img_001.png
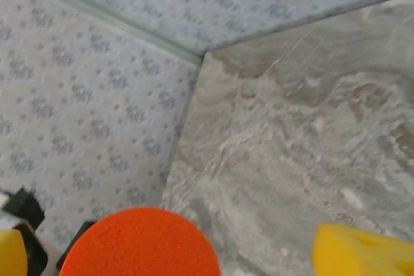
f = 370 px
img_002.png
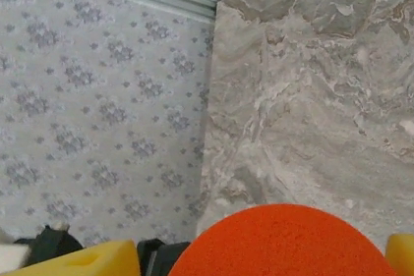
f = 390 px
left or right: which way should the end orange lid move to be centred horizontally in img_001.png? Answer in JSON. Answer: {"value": "right"}
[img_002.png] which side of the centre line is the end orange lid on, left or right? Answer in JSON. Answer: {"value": "right"}
